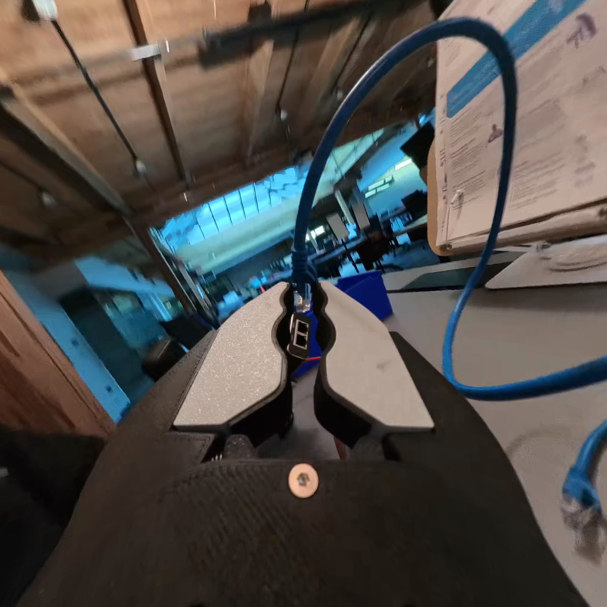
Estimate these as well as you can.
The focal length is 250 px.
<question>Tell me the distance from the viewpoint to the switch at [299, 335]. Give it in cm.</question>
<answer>24 cm</answer>
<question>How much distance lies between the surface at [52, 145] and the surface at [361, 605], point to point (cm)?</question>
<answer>401 cm</answer>
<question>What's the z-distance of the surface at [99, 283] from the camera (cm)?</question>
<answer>496 cm</answer>
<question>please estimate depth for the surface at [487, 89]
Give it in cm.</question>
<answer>38 cm</answer>
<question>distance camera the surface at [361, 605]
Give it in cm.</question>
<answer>4 cm</answer>
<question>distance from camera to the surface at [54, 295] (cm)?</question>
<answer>453 cm</answer>
